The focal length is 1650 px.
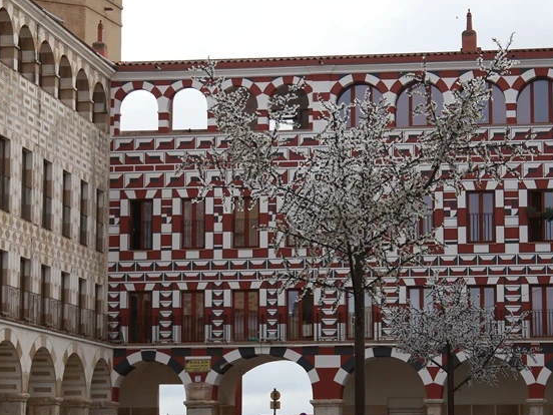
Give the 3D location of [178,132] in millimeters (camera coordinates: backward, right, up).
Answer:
(-52152, -3080, 2356)

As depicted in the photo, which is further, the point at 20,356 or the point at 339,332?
the point at 339,332

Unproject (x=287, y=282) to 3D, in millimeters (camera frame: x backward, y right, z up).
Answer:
(-24385, 156, -1104)

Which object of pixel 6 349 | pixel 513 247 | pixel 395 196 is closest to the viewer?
pixel 395 196

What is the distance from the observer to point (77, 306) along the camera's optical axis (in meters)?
48.3

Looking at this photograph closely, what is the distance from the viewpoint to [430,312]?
46.5m

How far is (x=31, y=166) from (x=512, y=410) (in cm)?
1749

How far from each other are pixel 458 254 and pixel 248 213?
6720mm

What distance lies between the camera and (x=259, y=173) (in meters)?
23.2

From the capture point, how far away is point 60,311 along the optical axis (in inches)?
1832

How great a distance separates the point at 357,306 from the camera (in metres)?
23.0

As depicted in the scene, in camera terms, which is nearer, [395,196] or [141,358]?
[395,196]

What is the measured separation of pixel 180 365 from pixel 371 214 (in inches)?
1120

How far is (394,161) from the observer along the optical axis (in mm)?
24156

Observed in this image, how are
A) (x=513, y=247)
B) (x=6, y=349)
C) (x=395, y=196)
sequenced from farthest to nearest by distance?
(x=513, y=247), (x=6, y=349), (x=395, y=196)

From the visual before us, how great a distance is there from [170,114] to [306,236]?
2934cm

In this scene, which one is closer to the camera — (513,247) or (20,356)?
(20,356)

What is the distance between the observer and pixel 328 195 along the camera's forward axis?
76.7 feet

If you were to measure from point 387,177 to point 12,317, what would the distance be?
65.5 feet

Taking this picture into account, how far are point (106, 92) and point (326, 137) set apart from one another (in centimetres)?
2841

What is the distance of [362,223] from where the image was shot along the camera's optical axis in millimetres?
23283

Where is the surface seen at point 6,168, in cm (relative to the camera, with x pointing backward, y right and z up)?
(-4247, -691, 99)

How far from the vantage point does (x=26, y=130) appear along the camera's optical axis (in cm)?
4384
